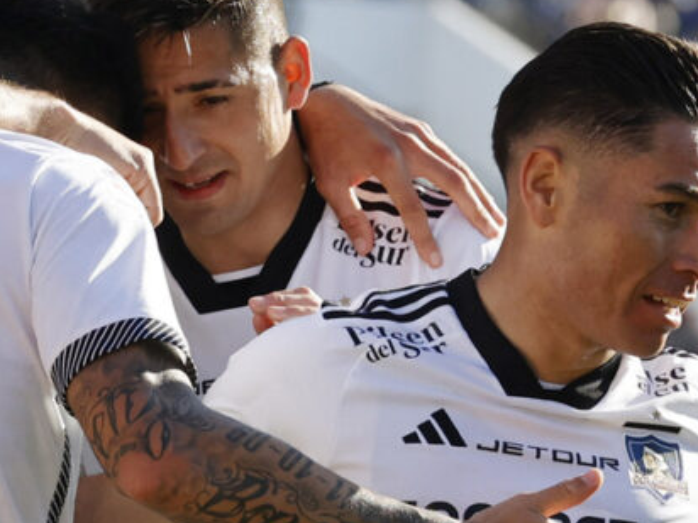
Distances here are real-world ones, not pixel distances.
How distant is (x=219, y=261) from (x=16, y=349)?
2.68 metres

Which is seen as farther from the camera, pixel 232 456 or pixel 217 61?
pixel 217 61

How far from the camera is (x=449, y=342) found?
317 inches

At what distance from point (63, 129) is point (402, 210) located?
1947mm

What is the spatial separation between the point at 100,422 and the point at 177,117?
109 inches

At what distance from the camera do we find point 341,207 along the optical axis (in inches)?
386

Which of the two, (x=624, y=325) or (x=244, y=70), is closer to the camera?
(x=624, y=325)

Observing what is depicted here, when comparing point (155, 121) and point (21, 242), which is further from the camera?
point (155, 121)

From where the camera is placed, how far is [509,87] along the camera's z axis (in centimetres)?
844

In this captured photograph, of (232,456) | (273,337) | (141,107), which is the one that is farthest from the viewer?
(141,107)

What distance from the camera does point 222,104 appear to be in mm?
9584

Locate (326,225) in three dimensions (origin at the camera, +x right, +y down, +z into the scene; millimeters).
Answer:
(-45, -71, 9916)

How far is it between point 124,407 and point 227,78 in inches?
113

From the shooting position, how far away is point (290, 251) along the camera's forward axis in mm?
9828

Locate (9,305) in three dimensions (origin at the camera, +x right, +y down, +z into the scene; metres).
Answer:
(-0.48, 0.06, 7.10)

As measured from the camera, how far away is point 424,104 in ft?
139

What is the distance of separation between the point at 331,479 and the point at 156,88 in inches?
108

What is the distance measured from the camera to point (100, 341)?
6.85 m

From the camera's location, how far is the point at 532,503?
695cm

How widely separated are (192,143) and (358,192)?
61 cm

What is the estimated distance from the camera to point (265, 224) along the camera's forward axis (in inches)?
388

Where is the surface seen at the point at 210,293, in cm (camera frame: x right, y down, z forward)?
(-27, 6, 974)

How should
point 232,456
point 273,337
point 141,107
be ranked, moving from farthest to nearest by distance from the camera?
point 141,107
point 273,337
point 232,456
